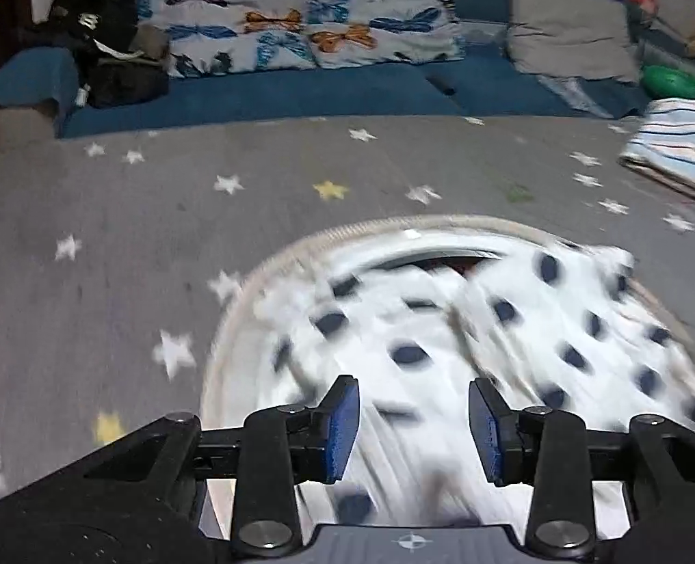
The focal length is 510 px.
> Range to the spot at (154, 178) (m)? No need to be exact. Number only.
0.41
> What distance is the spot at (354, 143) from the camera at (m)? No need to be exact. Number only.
0.47
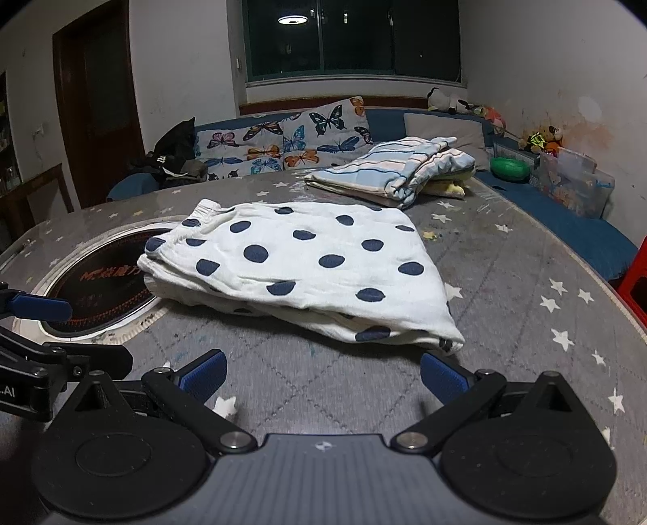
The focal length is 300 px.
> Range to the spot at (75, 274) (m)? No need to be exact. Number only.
0.32
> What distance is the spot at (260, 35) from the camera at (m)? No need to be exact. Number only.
1.91
